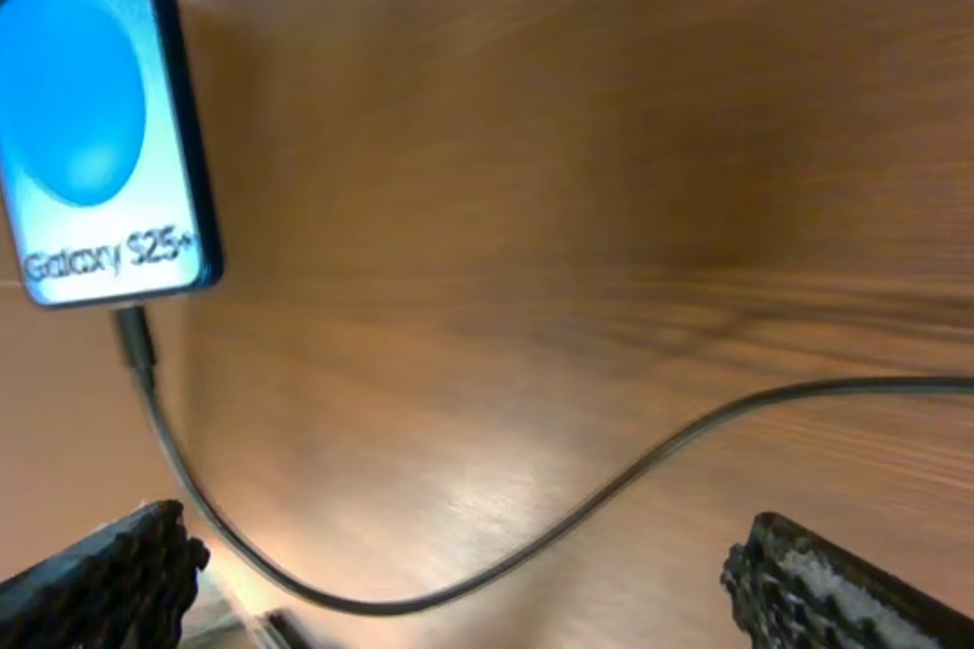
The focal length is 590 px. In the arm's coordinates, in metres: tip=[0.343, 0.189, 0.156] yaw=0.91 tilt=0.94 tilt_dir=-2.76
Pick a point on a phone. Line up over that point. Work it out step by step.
Phone: at (76, 60)
Going straight down, the gripper lands at: (838, 423)
Error right in the picture ≈ -0.116 m
Error up in the picture ≈ 0.105 m
Picture right, in the arm's axes = (cos(yaw), sin(yaw)) = (cos(0.91), sin(0.91)) = (0.614, 0.790)
Picture up, in the arm's axes = (-sin(yaw), cos(yaw)) = (-0.790, 0.614)
Move = error right × picture right + error up × picture up = -0.116 × (0.614, 0.790) + 0.105 × (-0.790, 0.614) = (-0.154, -0.027) m
Goal = tip + move = (0.343, 0.189) + (-0.154, -0.027) = (0.189, 0.162) m
Distance to move = √((-0.154)² + (-0.027)²) = 0.156 m
Already lined up (within 0.02 m)? 0.156 ≥ 0.02, so no
